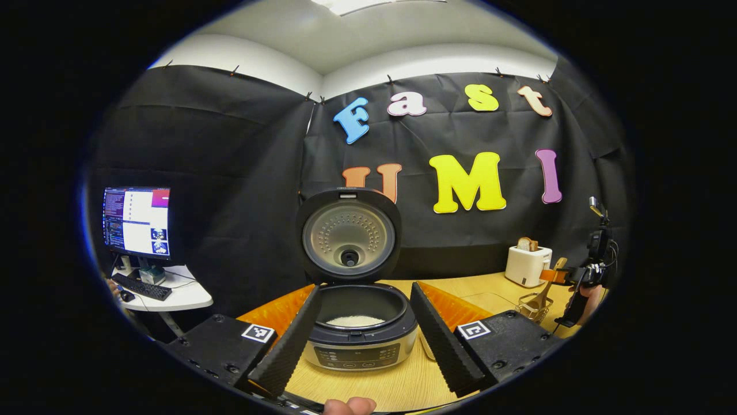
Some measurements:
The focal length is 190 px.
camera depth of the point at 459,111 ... 69.4 cm
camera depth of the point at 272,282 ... 81.3 cm
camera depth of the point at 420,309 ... 11.7 cm
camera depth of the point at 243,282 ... 69.9 cm
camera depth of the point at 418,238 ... 76.3 cm
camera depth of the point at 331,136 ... 101.4 cm
